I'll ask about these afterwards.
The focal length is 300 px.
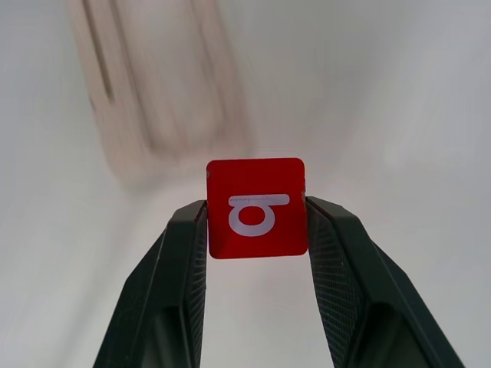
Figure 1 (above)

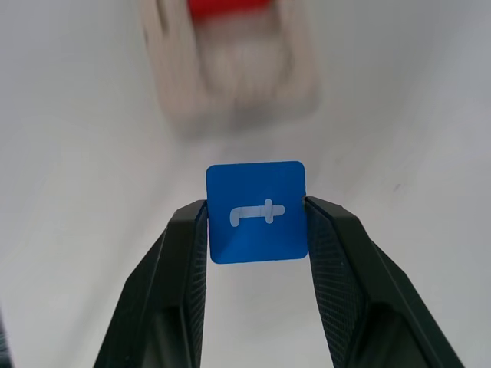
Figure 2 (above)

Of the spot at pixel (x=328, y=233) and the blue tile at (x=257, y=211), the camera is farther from the blue tile at (x=257, y=211).
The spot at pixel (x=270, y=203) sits 9.7 cm from the camera.
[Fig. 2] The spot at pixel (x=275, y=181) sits 9.7 cm from the camera.
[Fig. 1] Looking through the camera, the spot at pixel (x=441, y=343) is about 5.5 cm away.
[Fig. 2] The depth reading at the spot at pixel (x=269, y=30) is 12.9 cm.
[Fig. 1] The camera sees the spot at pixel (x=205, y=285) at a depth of 8.2 cm.
